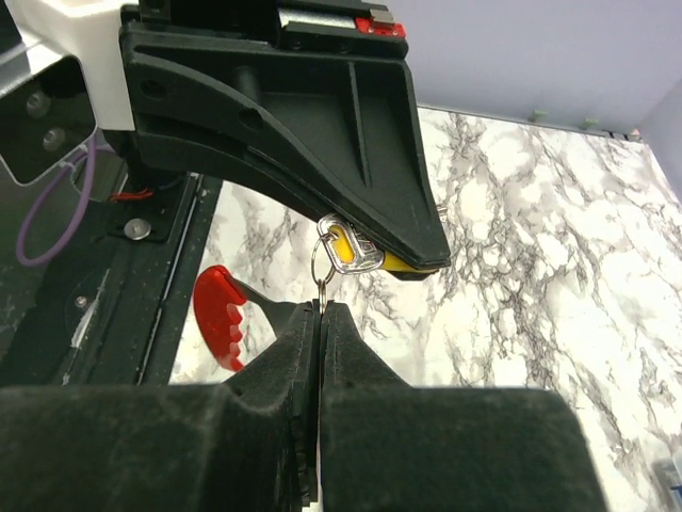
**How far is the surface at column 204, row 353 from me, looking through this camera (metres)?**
0.426 metres.

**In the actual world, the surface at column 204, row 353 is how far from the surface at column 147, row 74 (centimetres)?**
34.4 centimetres.

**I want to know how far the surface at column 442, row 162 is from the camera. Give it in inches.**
24.9 inches.

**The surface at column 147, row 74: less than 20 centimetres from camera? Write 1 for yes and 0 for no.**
1

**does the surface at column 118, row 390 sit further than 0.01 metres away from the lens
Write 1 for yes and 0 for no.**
1

